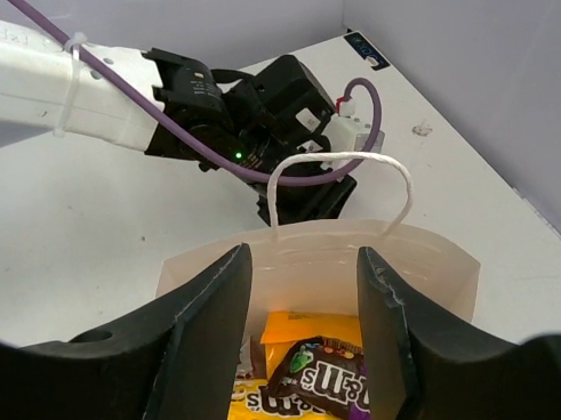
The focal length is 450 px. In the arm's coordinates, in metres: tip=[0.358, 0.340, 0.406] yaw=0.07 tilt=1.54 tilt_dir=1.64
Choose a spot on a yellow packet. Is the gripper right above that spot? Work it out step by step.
Yellow packet: at (288, 417)
Going straight down, the gripper lands at: (299, 411)
Error right in the picture ≈ -0.007 m
Error up in the picture ≈ -0.004 m
Picture right, in the arm's axes = (cos(yaw), sin(yaw)) = (cos(0.07), sin(0.07)) = (0.998, 0.070)
Picture up, in the arm's axes = (-sin(yaw), cos(yaw)) = (-0.070, 0.998)
Move = error right × picture right + error up × picture up = -0.007 × (0.998, 0.070) + (-0.004) × (-0.070, 0.998) = (-0.007, -0.004) m
Target = tip + move = (0.358, 0.340) + (-0.007, -0.004) = (0.351, 0.336) m
Length of the move = √((-0.007)² + (-0.004)²) = 0.008 m
Lined up (within 0.02 m)? 0.008 < 0.02, so yes
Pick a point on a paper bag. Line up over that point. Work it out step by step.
Paper bag: at (305, 260)
Going straight down, the gripper lands at: (299, 411)
Error right in the picture ≈ 0.001 m
Error up in the picture ≈ 0.085 m
Picture right, in the arm's axes = (cos(yaw), sin(yaw)) = (cos(0.07), sin(0.07)) = (0.998, 0.070)
Picture up, in the arm's axes = (-sin(yaw), cos(yaw)) = (-0.070, 0.998)
Move = error right × picture right + error up × picture up = 0.001 × (0.998, 0.070) + 0.085 × (-0.070, 0.998) = (-0.005, 0.085) m
Target = tip + move = (0.358, 0.340) + (-0.005, 0.085) = (0.353, 0.425) m
Length of the move = √((-0.005)² + 0.085²) = 0.085 m
Already lined up (within 0.02 m)? 0.085 ≥ 0.02, so no
